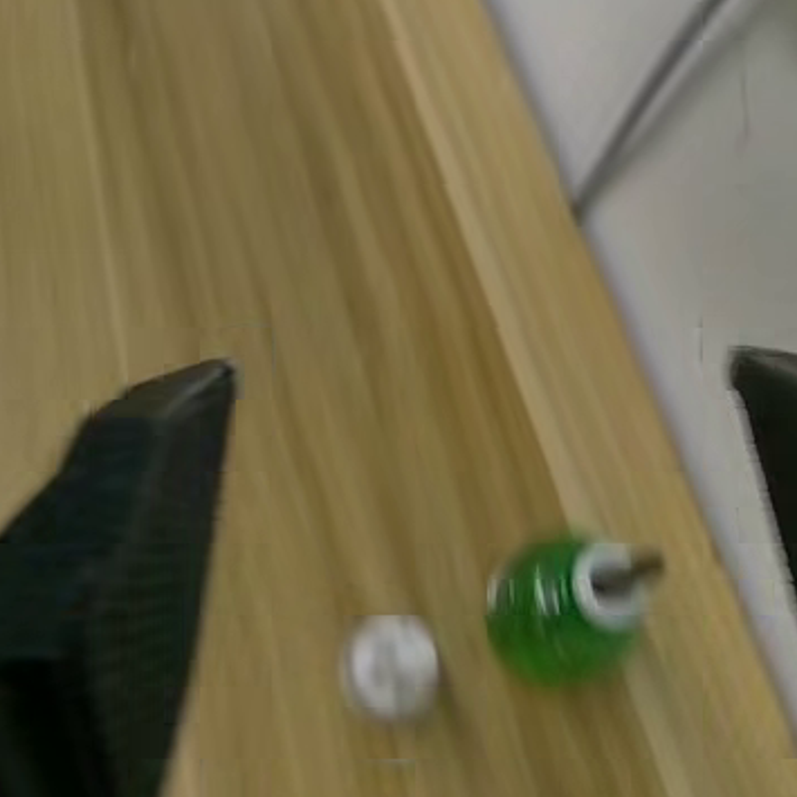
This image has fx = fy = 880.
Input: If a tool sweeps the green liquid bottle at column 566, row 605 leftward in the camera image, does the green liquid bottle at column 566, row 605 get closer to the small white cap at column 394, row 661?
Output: yes
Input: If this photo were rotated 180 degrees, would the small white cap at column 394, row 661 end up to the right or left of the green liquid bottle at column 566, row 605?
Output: right
